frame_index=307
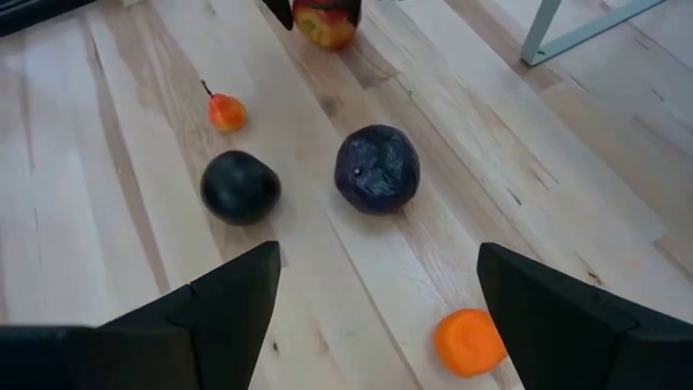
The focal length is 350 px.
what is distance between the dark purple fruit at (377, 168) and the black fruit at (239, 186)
9.6 centimetres
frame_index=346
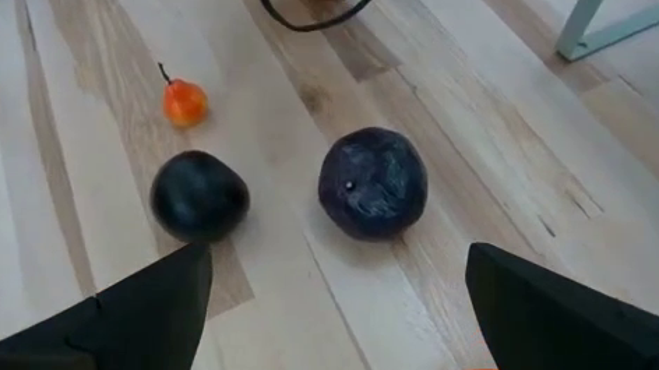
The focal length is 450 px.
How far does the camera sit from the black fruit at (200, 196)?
25.0 centimetres
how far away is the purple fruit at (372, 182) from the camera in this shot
24.6 centimetres
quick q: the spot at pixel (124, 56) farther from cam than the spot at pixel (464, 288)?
yes
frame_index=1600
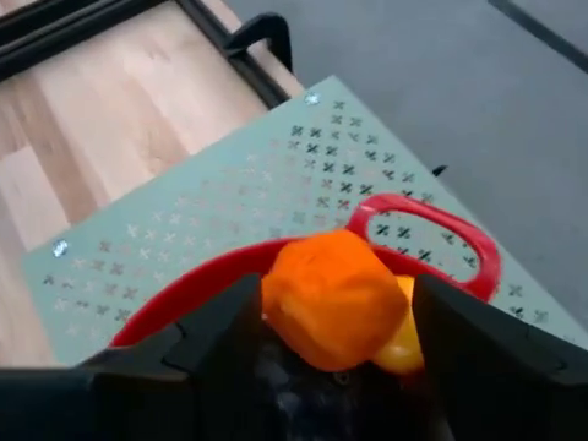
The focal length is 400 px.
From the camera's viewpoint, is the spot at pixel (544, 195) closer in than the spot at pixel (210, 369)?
no
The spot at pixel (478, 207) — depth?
126.5 centimetres
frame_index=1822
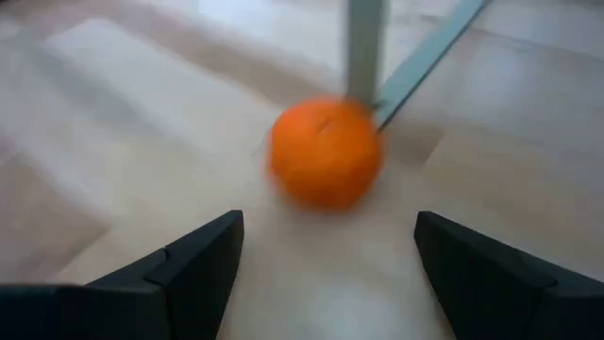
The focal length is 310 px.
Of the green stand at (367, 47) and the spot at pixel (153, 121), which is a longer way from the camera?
the spot at pixel (153, 121)
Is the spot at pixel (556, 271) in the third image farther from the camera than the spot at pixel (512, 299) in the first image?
yes
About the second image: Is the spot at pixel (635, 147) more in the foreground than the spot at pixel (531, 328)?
no
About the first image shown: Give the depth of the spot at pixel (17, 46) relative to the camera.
39.9 centimetres
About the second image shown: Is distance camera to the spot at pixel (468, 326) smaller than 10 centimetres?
no
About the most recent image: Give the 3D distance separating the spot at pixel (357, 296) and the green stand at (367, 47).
8.5 centimetres
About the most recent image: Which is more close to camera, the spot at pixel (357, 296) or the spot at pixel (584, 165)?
the spot at pixel (357, 296)
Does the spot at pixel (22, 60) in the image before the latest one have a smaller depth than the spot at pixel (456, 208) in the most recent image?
no
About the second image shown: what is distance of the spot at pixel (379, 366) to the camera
25.3 centimetres
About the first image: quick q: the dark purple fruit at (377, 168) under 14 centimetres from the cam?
no
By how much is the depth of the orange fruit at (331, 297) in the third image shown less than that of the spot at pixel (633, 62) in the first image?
22.1 centimetres
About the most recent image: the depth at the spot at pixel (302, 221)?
11.6 centimetres
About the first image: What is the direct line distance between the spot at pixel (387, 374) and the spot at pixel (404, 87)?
24.3 centimetres
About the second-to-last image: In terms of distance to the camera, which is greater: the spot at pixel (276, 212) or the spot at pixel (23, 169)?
the spot at pixel (23, 169)
